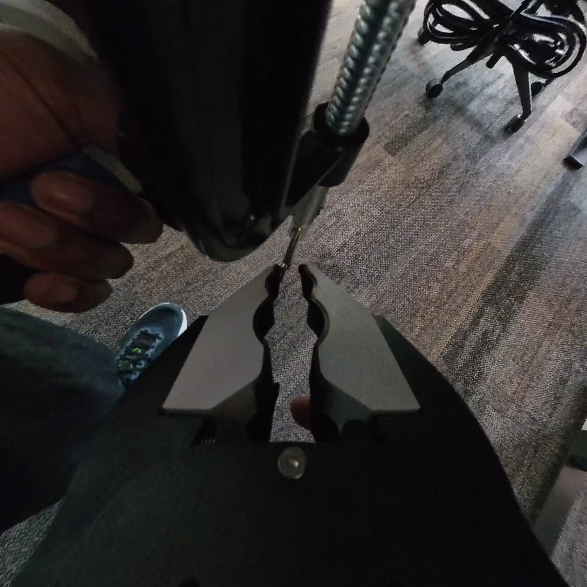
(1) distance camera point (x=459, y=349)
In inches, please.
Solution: approx. 29.7 in
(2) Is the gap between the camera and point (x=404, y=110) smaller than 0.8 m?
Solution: no
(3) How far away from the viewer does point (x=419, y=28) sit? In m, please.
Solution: approx. 1.280 m
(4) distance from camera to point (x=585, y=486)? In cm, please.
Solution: approx. 68.7 cm
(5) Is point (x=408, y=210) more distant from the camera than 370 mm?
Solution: yes
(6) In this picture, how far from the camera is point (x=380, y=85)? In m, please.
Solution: approx. 1.080 m
